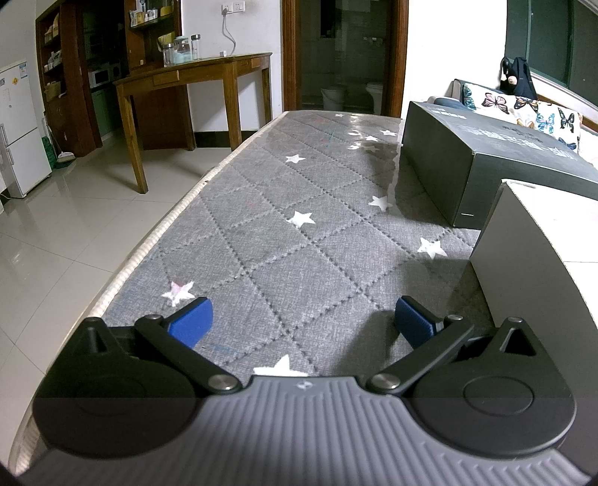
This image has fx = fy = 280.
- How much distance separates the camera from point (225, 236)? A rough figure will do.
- 0.2m
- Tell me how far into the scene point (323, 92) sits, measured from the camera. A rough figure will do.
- 3.1m
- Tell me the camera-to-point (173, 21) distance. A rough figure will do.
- 1.6m
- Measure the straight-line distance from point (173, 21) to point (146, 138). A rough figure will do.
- 1.2m
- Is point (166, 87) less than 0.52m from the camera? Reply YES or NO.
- NO
